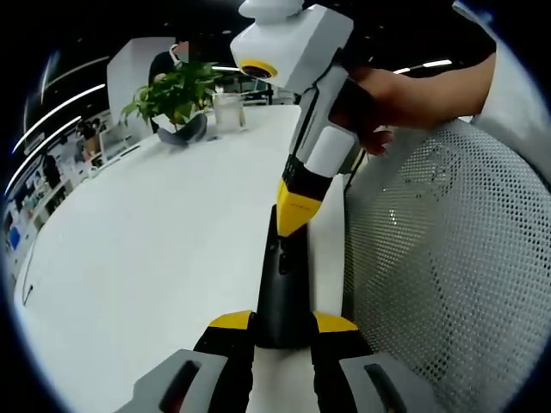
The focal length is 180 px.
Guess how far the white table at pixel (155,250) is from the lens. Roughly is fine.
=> Approximately 17 centimeters.
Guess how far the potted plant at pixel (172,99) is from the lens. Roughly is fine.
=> Approximately 40 centimeters.
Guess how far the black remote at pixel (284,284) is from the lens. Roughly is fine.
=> Approximately 13 centimeters.
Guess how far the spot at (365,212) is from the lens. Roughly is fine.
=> Approximately 19 centimeters.
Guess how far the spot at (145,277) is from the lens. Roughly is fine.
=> Approximately 14 centimeters.
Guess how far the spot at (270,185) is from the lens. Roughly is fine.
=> Approximately 27 centimeters.
